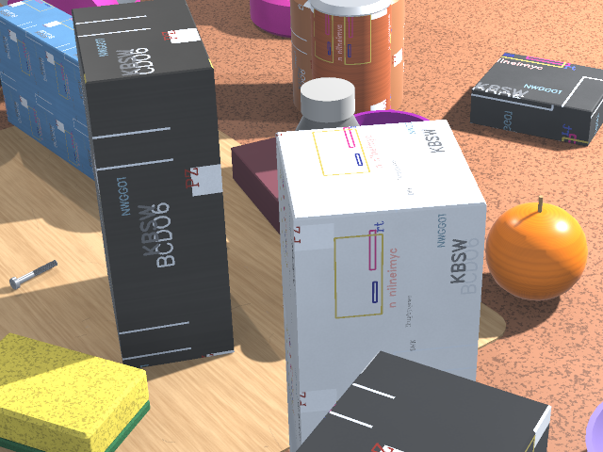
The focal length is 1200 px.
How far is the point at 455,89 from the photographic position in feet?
3.16

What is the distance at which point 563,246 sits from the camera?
68.5 centimetres

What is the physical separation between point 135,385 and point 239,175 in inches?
9.68

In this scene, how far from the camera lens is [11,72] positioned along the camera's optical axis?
2.928ft

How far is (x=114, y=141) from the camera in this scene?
595 millimetres

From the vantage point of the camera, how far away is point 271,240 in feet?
2.55

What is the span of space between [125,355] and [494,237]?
222mm

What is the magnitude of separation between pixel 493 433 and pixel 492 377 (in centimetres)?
28.7

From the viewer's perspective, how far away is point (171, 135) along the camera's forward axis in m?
0.60

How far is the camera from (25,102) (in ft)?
2.93

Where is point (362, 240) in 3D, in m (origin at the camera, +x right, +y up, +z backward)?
(0.022, -0.005, -0.440)

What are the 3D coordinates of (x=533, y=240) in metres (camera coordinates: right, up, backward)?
(0.132, -0.008, -0.684)

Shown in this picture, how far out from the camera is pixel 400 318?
461mm

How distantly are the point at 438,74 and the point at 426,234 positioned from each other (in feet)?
1.86

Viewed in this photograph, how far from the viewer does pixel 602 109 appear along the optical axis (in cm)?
89.4

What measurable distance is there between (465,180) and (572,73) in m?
0.49

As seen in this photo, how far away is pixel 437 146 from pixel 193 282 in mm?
215

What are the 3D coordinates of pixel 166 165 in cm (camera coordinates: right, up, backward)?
(-6.8, 3.1, -60.8)
